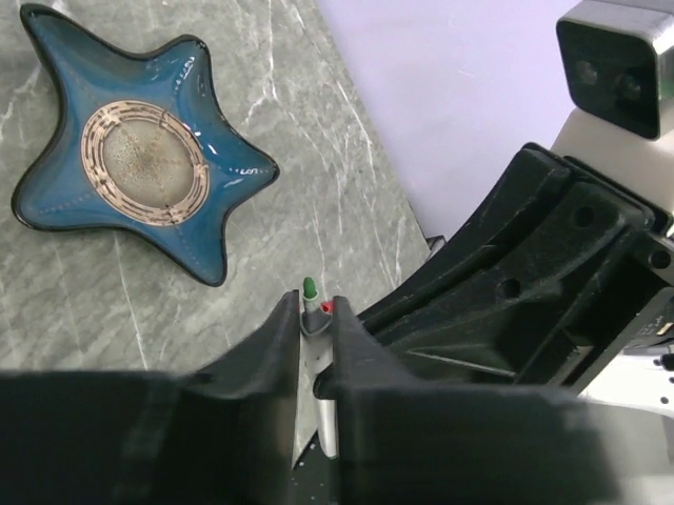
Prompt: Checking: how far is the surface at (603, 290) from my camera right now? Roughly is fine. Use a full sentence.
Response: The z-distance from the camera to the surface at (603, 290) is 14 cm.

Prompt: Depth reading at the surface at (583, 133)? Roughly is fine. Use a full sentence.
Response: From the lens, the surface at (583, 133) is about 16 cm away.

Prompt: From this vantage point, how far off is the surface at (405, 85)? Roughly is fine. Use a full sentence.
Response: The z-distance from the camera to the surface at (405, 85) is 63 cm.

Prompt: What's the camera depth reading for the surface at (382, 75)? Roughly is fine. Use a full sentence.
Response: The surface at (382, 75) lies at roughly 64 cm from the camera.

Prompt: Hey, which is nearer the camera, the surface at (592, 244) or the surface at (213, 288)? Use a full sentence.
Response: Looking at the surface at (592, 244) and the surface at (213, 288), what sits nearer the lens is the surface at (592, 244).

